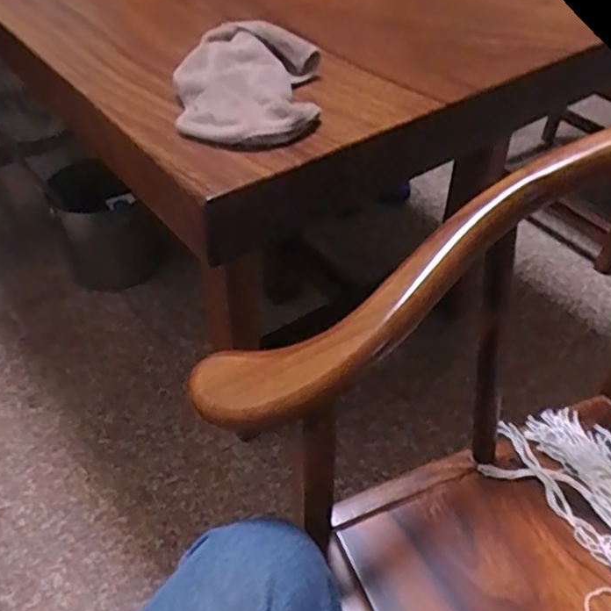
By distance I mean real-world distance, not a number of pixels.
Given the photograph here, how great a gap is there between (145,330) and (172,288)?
5.67 inches

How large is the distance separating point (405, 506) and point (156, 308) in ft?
3.645

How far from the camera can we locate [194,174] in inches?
19.25

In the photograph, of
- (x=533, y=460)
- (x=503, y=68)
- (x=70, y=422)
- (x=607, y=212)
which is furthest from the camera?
(x=607, y=212)

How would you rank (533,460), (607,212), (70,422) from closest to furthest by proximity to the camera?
(533,460) < (70,422) < (607,212)

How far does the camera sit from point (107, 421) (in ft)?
4.483

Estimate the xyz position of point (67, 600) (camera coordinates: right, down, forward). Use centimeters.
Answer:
(-39.5, 48.8, 105.0)

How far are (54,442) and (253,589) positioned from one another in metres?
1.024

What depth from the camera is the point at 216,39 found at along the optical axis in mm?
582

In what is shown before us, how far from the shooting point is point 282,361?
474mm

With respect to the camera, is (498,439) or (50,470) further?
(50,470)

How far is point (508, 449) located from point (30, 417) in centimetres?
110.4

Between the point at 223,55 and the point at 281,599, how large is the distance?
448mm

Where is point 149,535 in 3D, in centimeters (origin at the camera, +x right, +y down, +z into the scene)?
(-28.0, 41.3, 114.0)

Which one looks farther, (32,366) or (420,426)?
(32,366)

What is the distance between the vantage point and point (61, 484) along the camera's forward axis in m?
1.235

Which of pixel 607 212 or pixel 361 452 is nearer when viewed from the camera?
pixel 361 452

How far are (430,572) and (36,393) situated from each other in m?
1.132

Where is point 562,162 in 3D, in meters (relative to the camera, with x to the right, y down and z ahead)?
(0.207, -0.115, 0.510)

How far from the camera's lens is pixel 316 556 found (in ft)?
1.594

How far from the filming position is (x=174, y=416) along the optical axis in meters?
1.347

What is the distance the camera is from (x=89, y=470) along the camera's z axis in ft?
4.110

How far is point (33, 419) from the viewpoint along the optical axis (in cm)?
140.2
